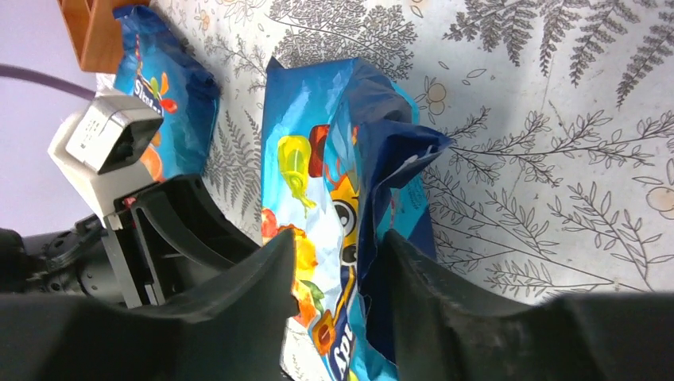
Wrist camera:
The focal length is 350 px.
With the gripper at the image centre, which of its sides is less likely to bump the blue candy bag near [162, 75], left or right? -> right
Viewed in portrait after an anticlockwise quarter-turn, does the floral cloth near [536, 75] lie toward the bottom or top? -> top
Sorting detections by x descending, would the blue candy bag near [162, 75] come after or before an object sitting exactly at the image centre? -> after
